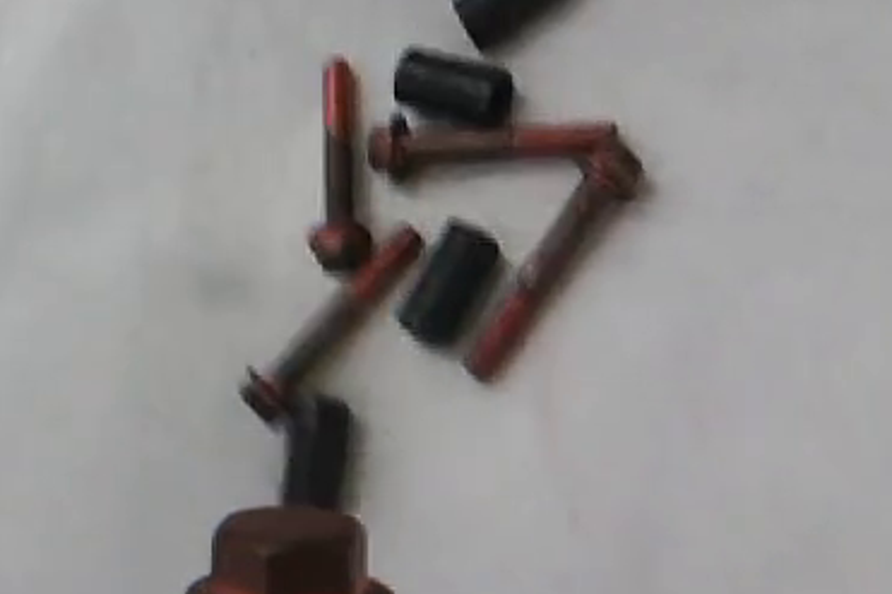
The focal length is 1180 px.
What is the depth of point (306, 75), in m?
0.41
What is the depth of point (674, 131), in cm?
34.8
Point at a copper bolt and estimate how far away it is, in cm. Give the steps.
Position in the image: (400, 150)
Edges: (369, 146), (599, 146)
Size in pixels = 599 − 369 = 230 px
Real size ≈ 7.3 cm
Distance from the camera = focal length × real size ÷ size in pixels = 1180 × 7.3 ÷ 230 = 37.5 cm
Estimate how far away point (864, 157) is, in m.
0.32
